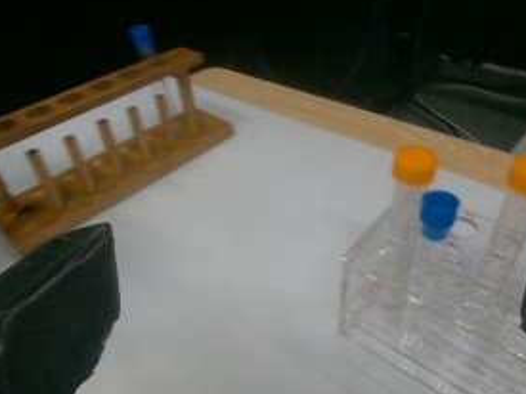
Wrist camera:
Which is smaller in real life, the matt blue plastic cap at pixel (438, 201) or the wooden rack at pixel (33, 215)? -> the matt blue plastic cap
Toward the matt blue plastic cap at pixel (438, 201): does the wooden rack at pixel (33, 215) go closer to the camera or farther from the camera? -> closer
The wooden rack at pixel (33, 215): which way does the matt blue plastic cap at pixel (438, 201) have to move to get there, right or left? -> left
